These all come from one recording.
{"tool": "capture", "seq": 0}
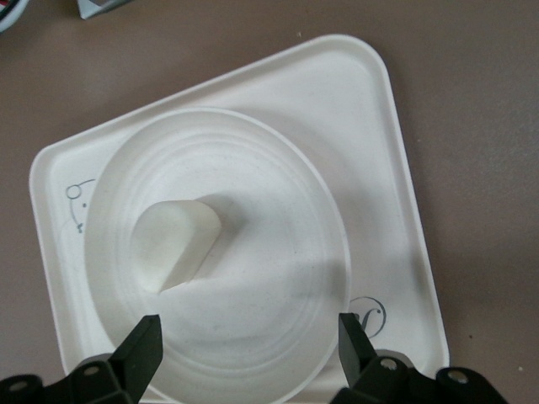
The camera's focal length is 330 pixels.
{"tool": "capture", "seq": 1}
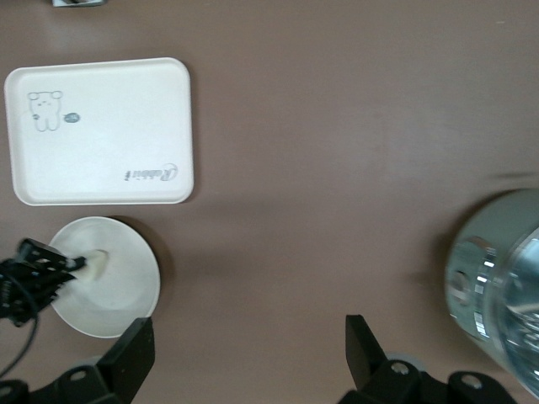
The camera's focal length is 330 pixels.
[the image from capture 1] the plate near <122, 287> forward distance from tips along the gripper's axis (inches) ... 14.2
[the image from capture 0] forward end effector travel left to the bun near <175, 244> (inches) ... 1.4
